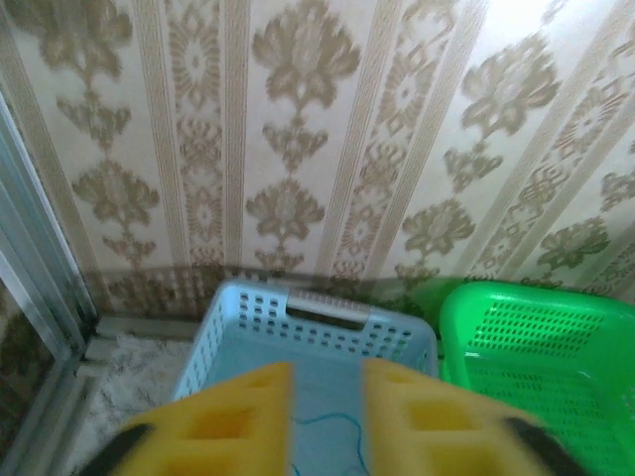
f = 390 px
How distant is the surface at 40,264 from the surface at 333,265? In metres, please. Straight-line distance, the surface at 333,265 to the surface at 40,264: 0.268 meters.
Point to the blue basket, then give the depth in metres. 298,317, 0.389 meters
